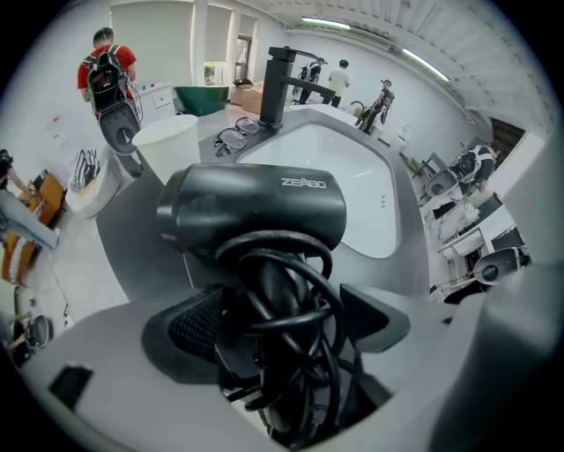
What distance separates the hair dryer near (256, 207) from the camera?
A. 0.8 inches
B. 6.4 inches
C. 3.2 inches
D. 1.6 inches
C. 3.2 inches
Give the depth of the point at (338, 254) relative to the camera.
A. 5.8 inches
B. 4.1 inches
A. 5.8 inches
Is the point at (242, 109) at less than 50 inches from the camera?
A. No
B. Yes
A. No
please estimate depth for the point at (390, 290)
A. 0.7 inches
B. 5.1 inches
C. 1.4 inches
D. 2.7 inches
B. 5.1 inches
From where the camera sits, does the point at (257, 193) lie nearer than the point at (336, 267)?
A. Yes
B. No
A. Yes
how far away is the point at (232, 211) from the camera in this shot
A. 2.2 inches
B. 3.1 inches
B. 3.1 inches
